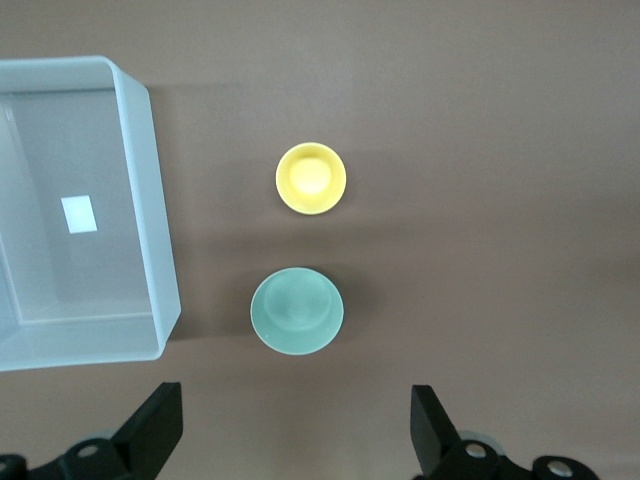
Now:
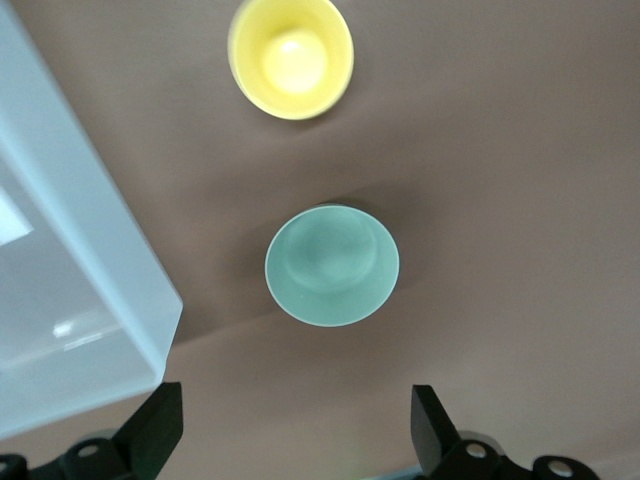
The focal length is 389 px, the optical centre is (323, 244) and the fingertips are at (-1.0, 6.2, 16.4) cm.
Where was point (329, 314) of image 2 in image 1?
[286, 345]
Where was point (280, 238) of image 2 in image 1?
[267, 283]
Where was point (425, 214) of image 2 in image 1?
[368, 293]
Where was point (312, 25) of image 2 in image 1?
[326, 158]
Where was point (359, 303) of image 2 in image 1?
[308, 342]
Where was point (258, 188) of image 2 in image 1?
[262, 245]
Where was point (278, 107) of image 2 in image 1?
[292, 200]
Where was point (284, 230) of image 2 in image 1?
[271, 278]
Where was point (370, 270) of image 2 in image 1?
[322, 321]
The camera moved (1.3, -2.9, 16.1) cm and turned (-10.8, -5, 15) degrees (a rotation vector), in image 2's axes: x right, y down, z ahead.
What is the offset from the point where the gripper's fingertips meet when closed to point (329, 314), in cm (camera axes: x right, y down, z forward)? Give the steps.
Same point in image 1: (286, 345)
Lens distortion: small
With the camera's turn undone = (286, 345) rotated by (10.8, 5, -15) degrees = (337, 272)
Shift in y = 272 - 314 = -42 px
Pixels from centre = 272 - 244 = 28 px
Depth = (focal length * move down - pixels from centre * move ahead) / shift = (389 * (-2.9) - 28 * 16.1) / (-42) = (-1128.1 - 450.8) / (-42) = -1578.9 / (-42) = 37.6 cm
Right of the camera = (x - centre x) * depth / focal length = (329 - 323) * 37.6 / 389 = 0.6 cm
Down from the camera = (y - centre y) * depth / focal length = (314 - 244) * 37.6 / 389 = 6.8 cm
Offset = (right, down, depth) - fingertips = (0.6, 6.8, 37.6) - (-1.0, 6.2, 16.4) = (1.6, 0.6, 21.2) cm
If I closed now, would that point be between the fingertips? no
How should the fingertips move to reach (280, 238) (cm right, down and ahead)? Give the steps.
Same point in image 1: (267, 283)
Lens distortion: small
With the camera's turn undone = (267, 283) rotated by (10.8, 5, -15) degrees = (303, 219)
Shift in x = 303 - 280 = 23 px
Pixels from centre = 303 - 323 = -20 px
Depth = (focal length * move right - pixels from centre * move ahead) / shift = (389 * 1.3 - (-20) * 16.1) / 23 = (505.7 - (-322)) / 23 = 827.7 / 23 = 36.0 cm
Right of the camera = (x - centre x) * depth / focal length = (280 - 323) * 36.0 / 389 = -4.0 cm
Down from the camera = (y - centre y) * depth / focal length = (238 - 244) * 36.0 / 389 = -0.6 cm
Offset = (right, down, depth) - fingertips = (-4.0, -0.6, 36.0) - (-1.0, 6.2, 16.4) = (-3.0, -6.8, 19.6) cm
If I closed now, would that point be between the fingertips? no
